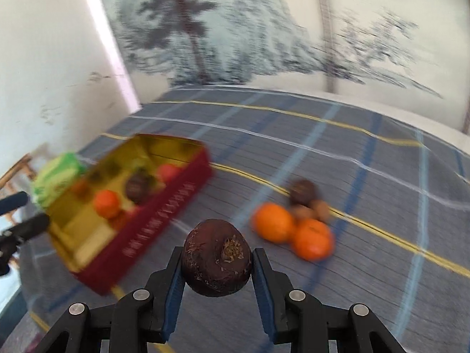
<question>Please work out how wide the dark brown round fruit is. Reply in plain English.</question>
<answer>From the image, the width of the dark brown round fruit is estimated at 3.6 centimeters.</answer>
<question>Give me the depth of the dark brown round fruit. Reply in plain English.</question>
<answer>The image puts the dark brown round fruit at a depth of 10.1 centimeters.</answer>
